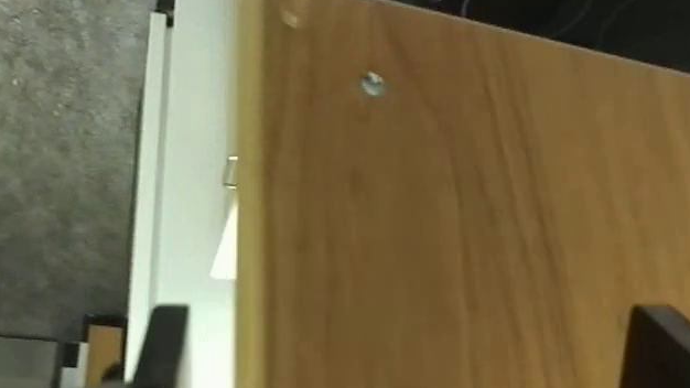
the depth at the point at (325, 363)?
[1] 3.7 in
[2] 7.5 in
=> 2
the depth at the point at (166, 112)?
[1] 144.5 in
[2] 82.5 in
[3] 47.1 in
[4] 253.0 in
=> 2
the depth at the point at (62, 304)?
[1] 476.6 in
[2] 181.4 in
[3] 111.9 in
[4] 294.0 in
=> 2
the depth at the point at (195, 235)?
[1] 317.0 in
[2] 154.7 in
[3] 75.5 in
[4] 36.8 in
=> 3
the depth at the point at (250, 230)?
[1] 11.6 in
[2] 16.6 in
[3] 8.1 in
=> 3
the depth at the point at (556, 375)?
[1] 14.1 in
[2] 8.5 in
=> 2
